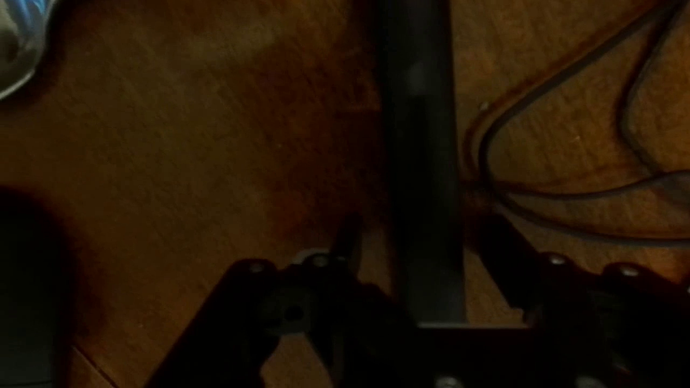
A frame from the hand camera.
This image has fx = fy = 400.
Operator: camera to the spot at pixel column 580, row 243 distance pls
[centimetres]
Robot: 17.7
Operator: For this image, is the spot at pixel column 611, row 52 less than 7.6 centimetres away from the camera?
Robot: No.
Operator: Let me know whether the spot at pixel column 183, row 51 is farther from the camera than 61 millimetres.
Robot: Yes.
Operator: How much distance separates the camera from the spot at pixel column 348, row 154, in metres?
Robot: 0.156
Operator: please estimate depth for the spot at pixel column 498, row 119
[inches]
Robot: 6.2
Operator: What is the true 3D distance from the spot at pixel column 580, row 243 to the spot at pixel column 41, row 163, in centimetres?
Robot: 22.2
